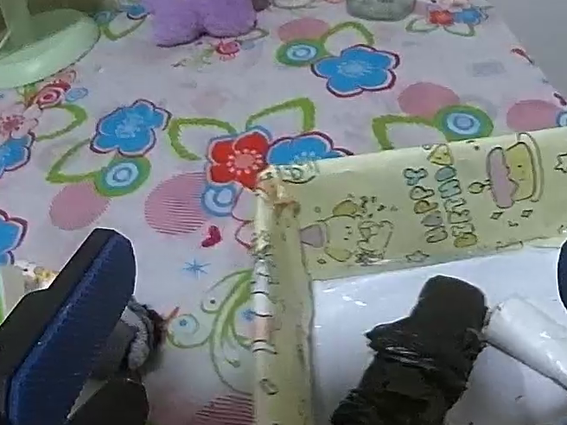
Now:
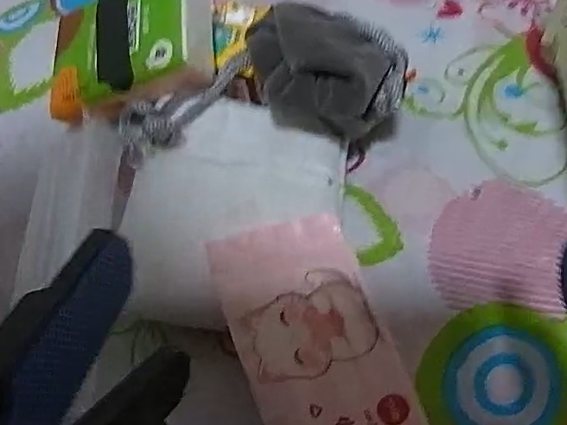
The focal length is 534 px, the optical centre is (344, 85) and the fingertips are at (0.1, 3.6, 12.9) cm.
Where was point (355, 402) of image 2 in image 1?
out of view
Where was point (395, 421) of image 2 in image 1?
out of view
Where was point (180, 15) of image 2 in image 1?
[1, 309]
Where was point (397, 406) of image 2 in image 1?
out of view
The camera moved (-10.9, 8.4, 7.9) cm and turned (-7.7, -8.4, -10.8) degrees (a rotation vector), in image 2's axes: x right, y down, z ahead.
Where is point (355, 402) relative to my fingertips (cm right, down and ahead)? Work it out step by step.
Match in image 1: out of view, so can't triangulate
Estimated depth ≈ 11.9 cm
Right of the camera ≈ 0.3 cm
Down from the camera ≈ 8.1 cm
Offset = (right, down, depth) − fingertips = (0.3, 8.1, 11.9) − (0.1, 3.6, 12.9) = (0.2, 4.5, -1.0) cm
Between the fingers? no
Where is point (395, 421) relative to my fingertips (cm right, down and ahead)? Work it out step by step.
Match in image 1: out of view, so can't triangulate
Estimated depth ≈ 11.8 cm
Right of the camera ≈ 1.3 cm
Down from the camera ≈ 8.7 cm
Offset = (right, down, depth) − fingertips = (1.3, 8.7, 11.8) − (0.1, 3.6, 12.9) = (1.2, 5.1, -1.1) cm
Between the fingers? no
